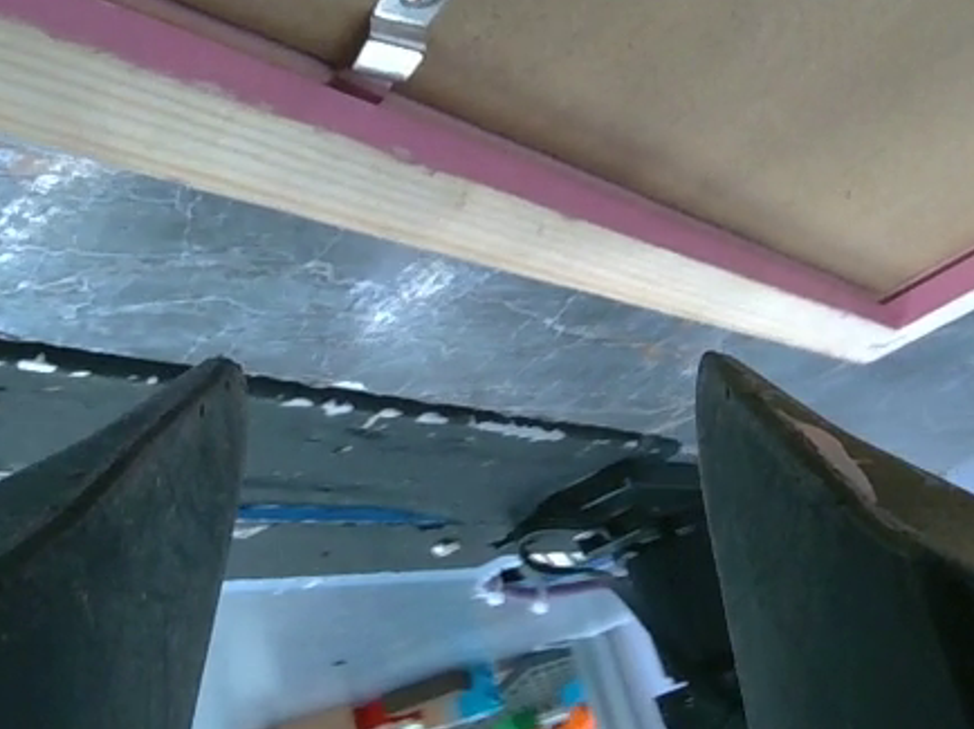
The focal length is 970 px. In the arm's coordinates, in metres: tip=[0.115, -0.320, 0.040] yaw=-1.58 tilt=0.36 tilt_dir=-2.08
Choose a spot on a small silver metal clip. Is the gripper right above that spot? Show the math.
Small silver metal clip: pixel (405, 21)
Spot straight below the gripper: (404, 208)
Error right in the image: about 0.004 m
Error up in the image: about 0.044 m
Image right, in the arm's axes = (cos(yaw), sin(yaw)) = (cos(-1.58), sin(-1.58)) = (-0.009, -1.000)
Image up, in the arm's axes = (-sin(yaw), cos(yaw)) = (1.000, -0.009)
Move = error right * image right + error up * image up = 0.004 * (-0.009, -1.000) + 0.044 * (1.000, -0.009) = (0.044, -0.004) m
Target = tip + move = (0.115, -0.320) + (0.044, -0.004) = (0.159, -0.324) m
Length of the move = sqrt(0.044^2 + (-0.004)^2) = 0.044 m
Lined up (within 0.02 m)? 0.044 >= 0.02, so no
